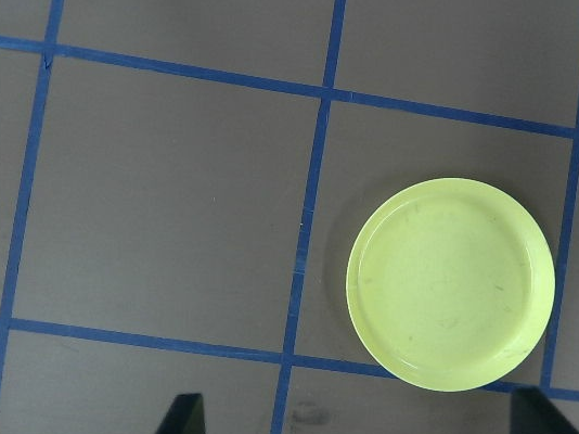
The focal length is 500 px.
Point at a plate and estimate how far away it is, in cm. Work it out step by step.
Position in the image: (451, 283)
Endpoints: (449, 178), (449, 391)
Size in the image = 391 - 178 = 213 px
Real size ~ 18.5 cm
Distance = focal length * real size / size in the image = 500 * 18.5 / 213 = 43.4 cm
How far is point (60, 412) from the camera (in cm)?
42.9
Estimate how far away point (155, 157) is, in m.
0.433
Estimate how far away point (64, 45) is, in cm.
42.7
